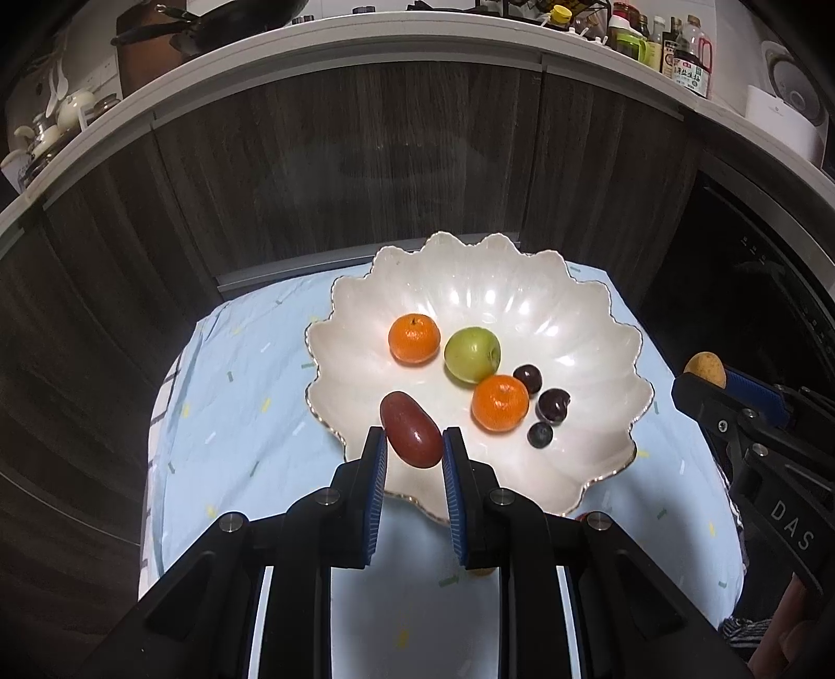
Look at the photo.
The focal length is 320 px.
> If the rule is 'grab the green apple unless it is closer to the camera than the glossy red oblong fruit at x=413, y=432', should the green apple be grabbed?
Yes.
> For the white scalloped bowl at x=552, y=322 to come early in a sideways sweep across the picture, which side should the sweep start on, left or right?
Right.
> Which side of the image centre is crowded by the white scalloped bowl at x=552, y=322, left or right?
Right.
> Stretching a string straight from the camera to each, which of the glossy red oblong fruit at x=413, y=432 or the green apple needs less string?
The glossy red oblong fruit.
